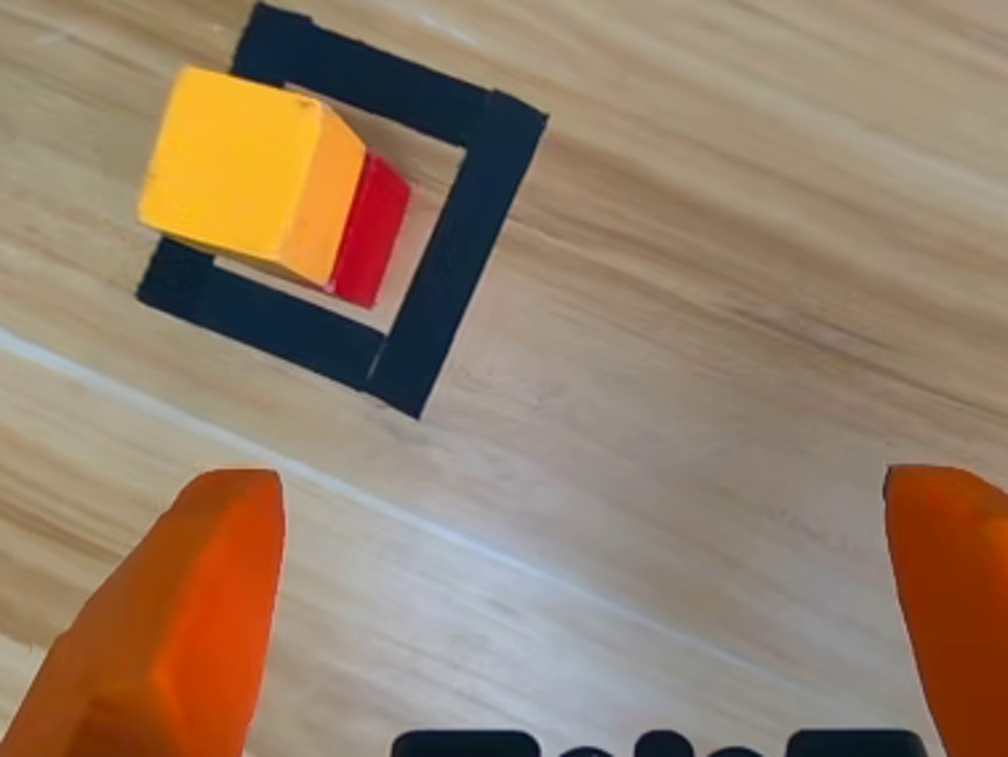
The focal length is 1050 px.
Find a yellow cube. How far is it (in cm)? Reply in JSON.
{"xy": [257, 163], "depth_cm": 24.9}
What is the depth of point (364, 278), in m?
0.31
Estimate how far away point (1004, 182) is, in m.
0.31
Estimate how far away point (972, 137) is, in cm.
30.9
